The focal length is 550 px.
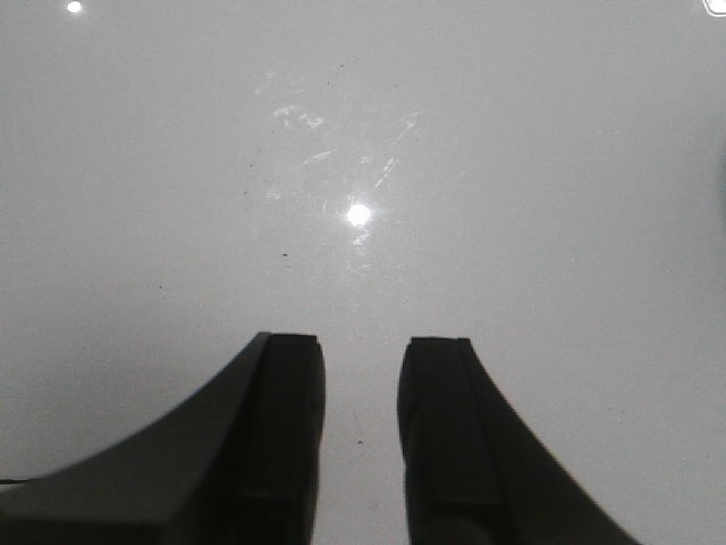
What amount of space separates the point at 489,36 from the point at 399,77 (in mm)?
71

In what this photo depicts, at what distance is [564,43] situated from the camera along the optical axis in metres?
0.381

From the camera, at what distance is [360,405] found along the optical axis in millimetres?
283

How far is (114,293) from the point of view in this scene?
327 mm

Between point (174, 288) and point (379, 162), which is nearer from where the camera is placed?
point (174, 288)

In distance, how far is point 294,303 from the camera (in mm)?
312

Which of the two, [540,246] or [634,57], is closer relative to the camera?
[540,246]

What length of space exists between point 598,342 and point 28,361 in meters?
0.308

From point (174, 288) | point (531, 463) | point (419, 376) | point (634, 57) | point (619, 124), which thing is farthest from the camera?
point (634, 57)

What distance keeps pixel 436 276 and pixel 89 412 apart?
199mm

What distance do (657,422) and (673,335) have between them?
0.151 feet

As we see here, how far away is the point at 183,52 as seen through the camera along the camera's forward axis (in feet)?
1.358

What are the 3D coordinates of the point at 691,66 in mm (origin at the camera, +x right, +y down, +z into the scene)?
(211, -116, 361)

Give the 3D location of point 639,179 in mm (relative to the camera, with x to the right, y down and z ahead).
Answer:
(160, -39, 326)

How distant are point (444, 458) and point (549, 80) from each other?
339 millimetres

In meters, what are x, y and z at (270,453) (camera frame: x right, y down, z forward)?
(-0.013, 0.029, 0.080)

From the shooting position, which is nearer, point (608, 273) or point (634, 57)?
point (608, 273)

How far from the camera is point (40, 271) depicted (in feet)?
1.111

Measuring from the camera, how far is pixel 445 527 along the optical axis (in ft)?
0.227

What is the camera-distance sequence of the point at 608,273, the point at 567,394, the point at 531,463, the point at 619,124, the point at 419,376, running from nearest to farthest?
the point at 531,463, the point at 419,376, the point at 567,394, the point at 608,273, the point at 619,124

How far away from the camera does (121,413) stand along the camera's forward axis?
29.3 cm

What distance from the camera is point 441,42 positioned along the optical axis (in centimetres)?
39.3

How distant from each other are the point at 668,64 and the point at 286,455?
1.253ft
